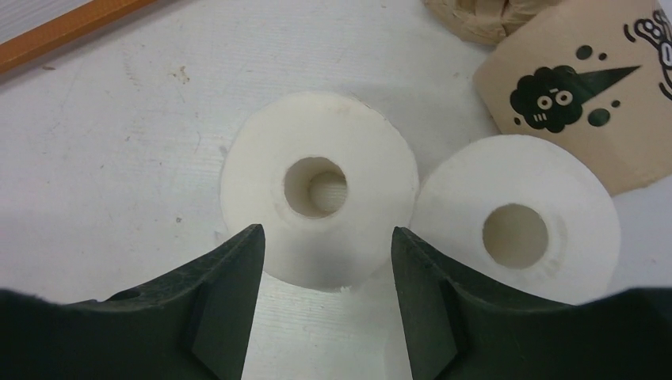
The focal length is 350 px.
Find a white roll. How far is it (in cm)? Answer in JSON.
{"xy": [514, 214], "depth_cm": 19.1}
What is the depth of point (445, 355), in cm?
7.7
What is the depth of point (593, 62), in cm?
18.4
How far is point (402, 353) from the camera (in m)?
0.285
